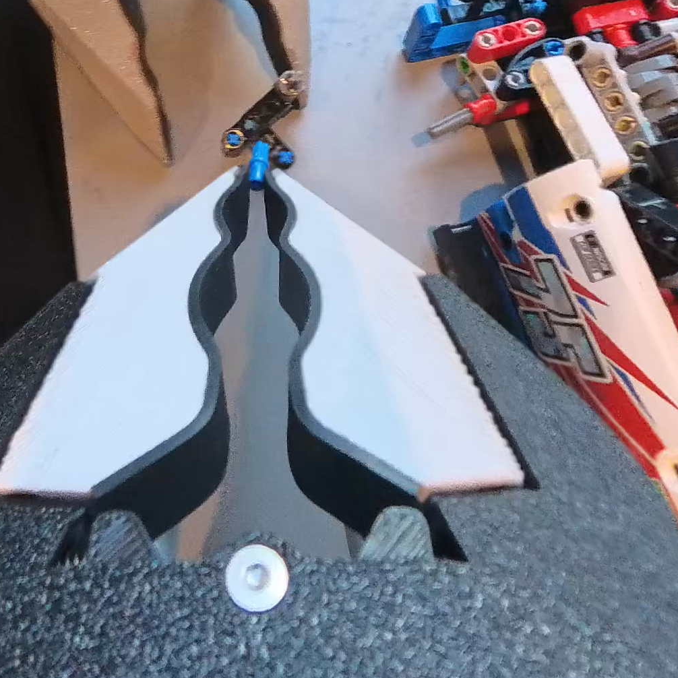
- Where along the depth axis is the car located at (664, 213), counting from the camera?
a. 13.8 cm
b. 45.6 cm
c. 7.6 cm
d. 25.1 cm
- a. 13.8 cm
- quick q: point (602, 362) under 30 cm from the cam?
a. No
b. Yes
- b. Yes
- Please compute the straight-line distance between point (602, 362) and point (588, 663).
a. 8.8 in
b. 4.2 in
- b. 4.2 in
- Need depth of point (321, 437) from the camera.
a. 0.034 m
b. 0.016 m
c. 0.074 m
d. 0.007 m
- c. 0.074 m
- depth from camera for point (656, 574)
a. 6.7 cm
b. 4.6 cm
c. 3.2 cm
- a. 6.7 cm
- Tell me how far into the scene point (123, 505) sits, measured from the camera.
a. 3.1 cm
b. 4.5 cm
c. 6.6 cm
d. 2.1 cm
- c. 6.6 cm
